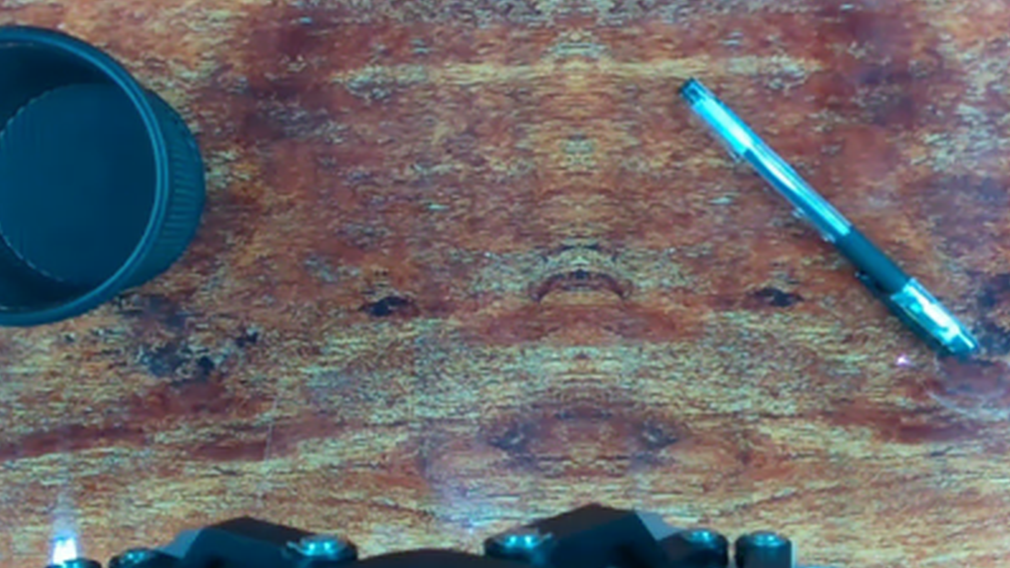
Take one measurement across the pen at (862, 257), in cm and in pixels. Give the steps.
True size ≈ 15.0 cm
Opposite edges: (684, 94), (968, 354)
Size in pixels = √((968 − 684)² + (354 − 94)²) = 385 px
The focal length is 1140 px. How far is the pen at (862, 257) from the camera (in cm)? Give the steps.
Depth = focal length × true size / size in pixels = 1140 × 15.0 / 385 = 44.4 cm
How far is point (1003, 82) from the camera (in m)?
0.451
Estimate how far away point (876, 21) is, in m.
0.450
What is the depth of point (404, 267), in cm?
44.9
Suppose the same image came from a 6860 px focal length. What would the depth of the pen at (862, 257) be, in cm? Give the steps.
Depth = focal length × true size / size in pixels = 6860 × 15.0 / 385 = 267.3 cm
